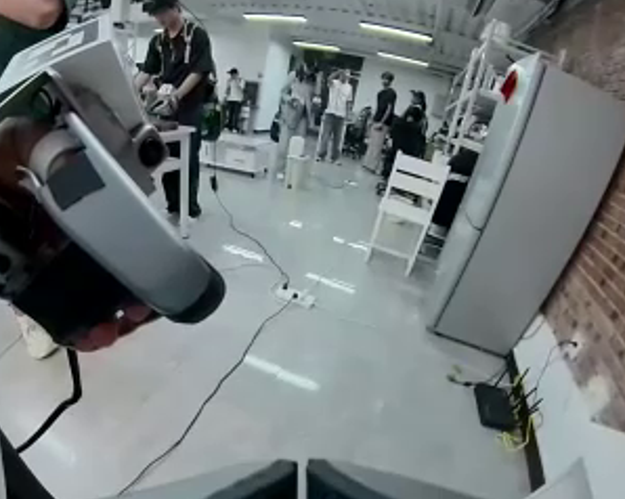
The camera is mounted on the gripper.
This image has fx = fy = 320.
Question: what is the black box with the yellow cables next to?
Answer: it's on the floor next to the wall on the right.

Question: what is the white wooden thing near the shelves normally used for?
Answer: sitting on

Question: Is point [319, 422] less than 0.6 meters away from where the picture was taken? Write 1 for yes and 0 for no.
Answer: 0

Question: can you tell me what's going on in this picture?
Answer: it's a wide view of a bright workshop-like room with several people standing around, cables across a shiny floor, and a robot-like machine close up on the left.

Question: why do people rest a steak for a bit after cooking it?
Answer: so it keeps its juices

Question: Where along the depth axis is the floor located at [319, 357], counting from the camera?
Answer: 1.43 meters

